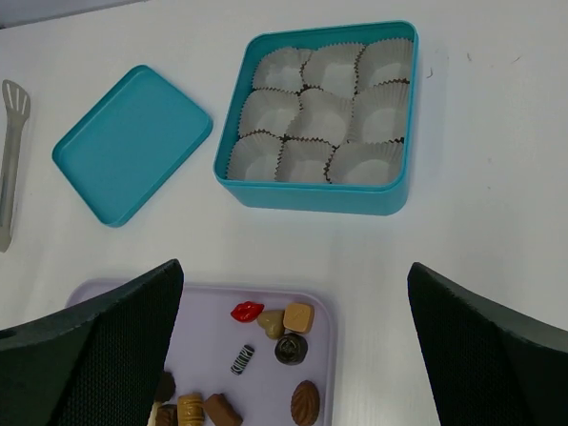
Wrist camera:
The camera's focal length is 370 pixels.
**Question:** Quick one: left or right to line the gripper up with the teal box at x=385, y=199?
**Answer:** right

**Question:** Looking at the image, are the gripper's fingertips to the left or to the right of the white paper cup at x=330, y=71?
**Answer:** left

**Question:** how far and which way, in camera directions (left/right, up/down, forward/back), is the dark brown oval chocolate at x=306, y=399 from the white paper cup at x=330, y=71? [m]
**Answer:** 0.028 to the left; 0.319 down; 0.101 back

